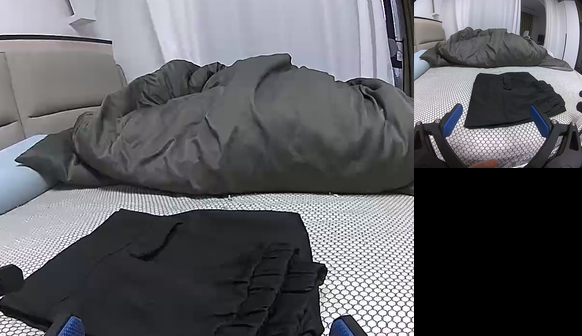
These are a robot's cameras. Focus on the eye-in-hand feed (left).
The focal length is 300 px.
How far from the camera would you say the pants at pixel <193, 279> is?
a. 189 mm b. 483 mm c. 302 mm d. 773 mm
c
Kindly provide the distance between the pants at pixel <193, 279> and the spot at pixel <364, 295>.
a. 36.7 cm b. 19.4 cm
b
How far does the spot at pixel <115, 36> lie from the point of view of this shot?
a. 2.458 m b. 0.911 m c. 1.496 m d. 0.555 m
a
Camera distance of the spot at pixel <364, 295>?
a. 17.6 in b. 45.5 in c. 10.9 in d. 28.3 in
c
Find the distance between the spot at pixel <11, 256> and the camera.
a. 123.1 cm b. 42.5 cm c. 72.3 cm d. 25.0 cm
b
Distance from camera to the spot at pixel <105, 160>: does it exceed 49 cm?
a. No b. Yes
b
